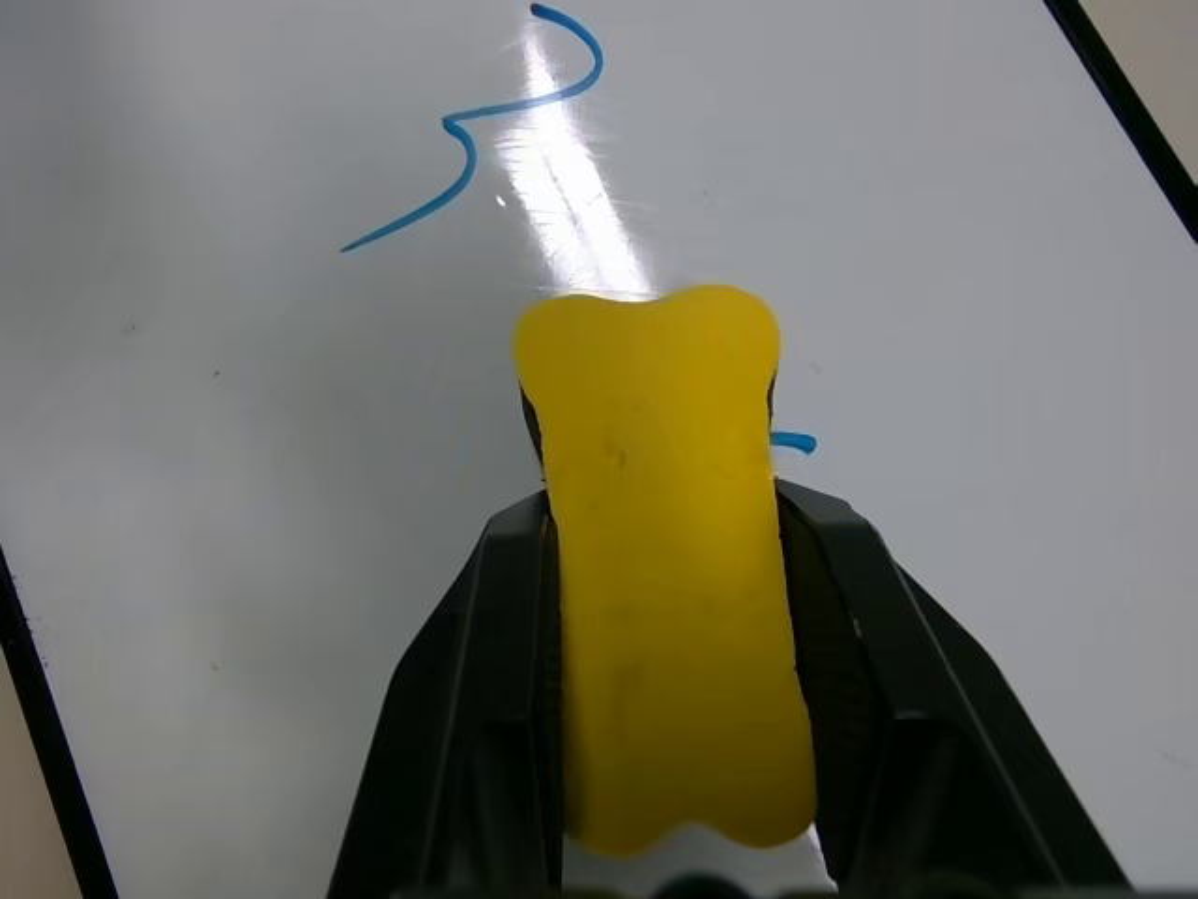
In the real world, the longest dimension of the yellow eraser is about 0.06 m.
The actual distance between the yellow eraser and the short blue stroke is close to 0.05 m.
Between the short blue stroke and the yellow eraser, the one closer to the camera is the yellow eraser.
